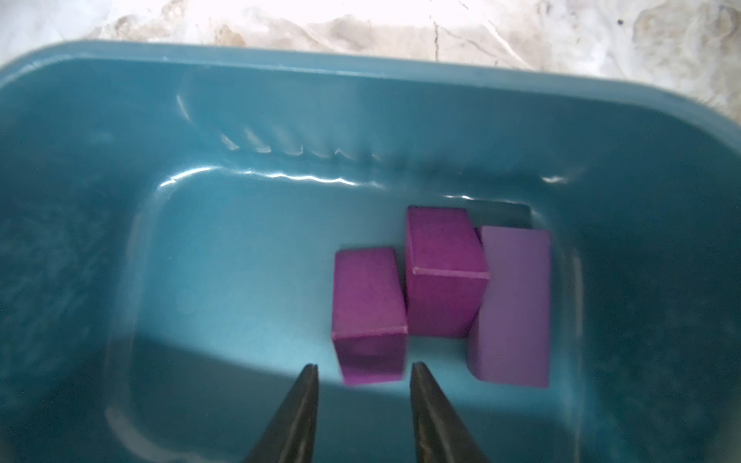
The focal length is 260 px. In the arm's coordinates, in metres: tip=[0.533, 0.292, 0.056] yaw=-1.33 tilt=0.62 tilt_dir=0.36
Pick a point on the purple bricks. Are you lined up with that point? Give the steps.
Purple bricks: pixel (444, 271)
Where the gripper would land, going straight down: (369, 366)
Offset right in the image ≈ 0.029 m
Offset up in the image ≈ 0.036 m
Image right, in the arm's axes = (cos(yaw), sin(yaw)) = (cos(-1.33), sin(-1.33)) = (0.238, -0.971)
Image up, in the arm's axes = (-sin(yaw), cos(yaw)) = (0.971, 0.238)
Move = offset right × image right + offset up × image up = 0.029 × (0.238, -0.971) + 0.036 × (0.971, 0.238) = (0.042, -0.020) m
New position = tip + move = (0.533, 0.292) + (0.042, -0.020) = (0.575, 0.272) m
Length of the move = √(0.042² + (-0.020)²) = 0.047 m
Lined up (within 0.02 m)? 0.047 ≥ 0.02, so no
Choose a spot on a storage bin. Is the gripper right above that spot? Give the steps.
Storage bin: pixel (281, 121)
Where the gripper would land, going straight down: (369, 366)
Offset right in the image ≈ -0.032 m
Offset up in the image ≈ 0.088 m
Image right, in the arm's axes = (cos(yaw), sin(yaw)) = (cos(-1.33), sin(-1.33)) = (0.238, -0.971)
Image up, in the arm's axes = (-sin(yaw), cos(yaw)) = (0.971, 0.238)
Move = offset right × image right + offset up × image up = -0.032 × (0.238, -0.971) + 0.088 × (0.971, 0.238) = (0.078, 0.052) m
New position = tip + move = (0.533, 0.292) + (0.078, 0.052) = (0.611, 0.344) m
Length of the move = √(0.078² + 0.052²) = 0.094 m
Lined up (within 0.02 m)? 0.094 ≥ 0.02, so no
